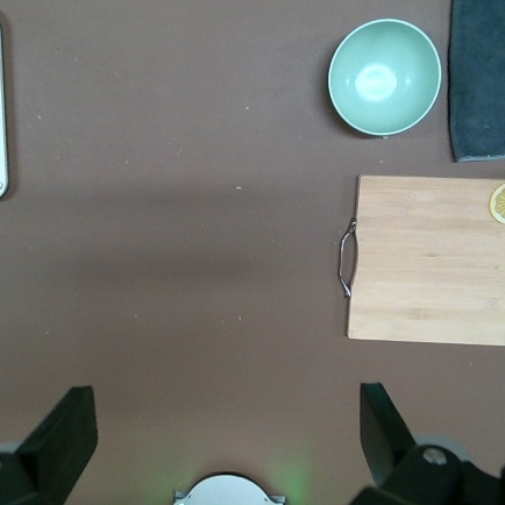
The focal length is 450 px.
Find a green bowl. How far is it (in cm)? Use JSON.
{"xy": [386, 69], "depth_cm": 57.3}
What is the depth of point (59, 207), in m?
0.644
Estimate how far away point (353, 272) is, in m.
0.640
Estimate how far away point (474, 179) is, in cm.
59.8
